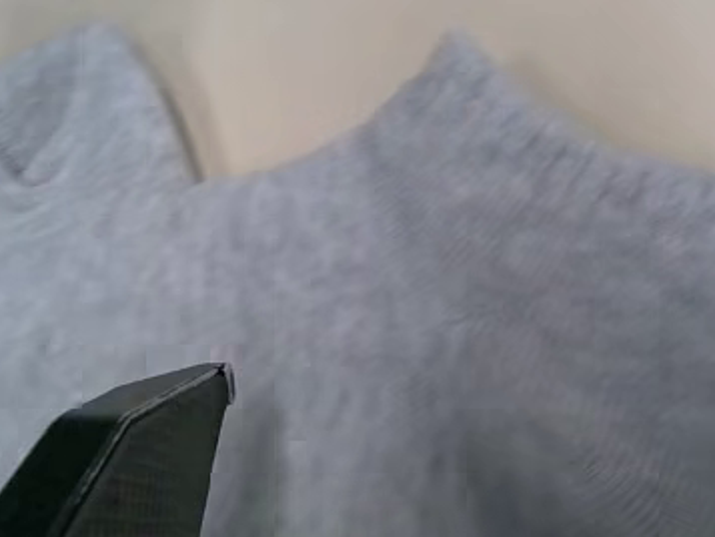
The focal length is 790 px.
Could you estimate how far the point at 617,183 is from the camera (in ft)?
0.346

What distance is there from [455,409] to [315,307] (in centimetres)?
3.3

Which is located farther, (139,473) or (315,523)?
(315,523)

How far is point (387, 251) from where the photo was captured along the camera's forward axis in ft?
0.412

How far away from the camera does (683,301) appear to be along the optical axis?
9.7 centimetres

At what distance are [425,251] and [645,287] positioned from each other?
3.4cm

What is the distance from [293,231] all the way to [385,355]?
0.031m

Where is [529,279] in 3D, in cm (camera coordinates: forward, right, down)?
(10.7, 2.4, 0.2)

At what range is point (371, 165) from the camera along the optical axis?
0.133 metres

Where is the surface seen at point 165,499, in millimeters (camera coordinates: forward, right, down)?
(84, -20, 24)

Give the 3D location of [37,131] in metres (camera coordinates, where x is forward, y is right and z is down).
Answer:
(0.180, -0.068, -0.029)

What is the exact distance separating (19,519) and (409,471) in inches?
2.20

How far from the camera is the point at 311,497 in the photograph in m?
0.114

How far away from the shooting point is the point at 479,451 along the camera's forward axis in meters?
0.103

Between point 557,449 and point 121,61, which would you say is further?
point 121,61

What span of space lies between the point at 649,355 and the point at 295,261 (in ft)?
0.204

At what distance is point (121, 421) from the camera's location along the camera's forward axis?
3.02 inches

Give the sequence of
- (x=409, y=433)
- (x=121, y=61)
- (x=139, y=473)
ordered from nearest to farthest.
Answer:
(x=139, y=473)
(x=409, y=433)
(x=121, y=61)

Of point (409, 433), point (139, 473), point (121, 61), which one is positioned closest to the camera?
point (139, 473)

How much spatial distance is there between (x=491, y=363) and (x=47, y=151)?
4.58 inches

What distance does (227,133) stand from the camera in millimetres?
169

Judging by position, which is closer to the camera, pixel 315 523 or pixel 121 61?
pixel 315 523

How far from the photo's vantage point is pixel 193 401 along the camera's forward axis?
94 mm
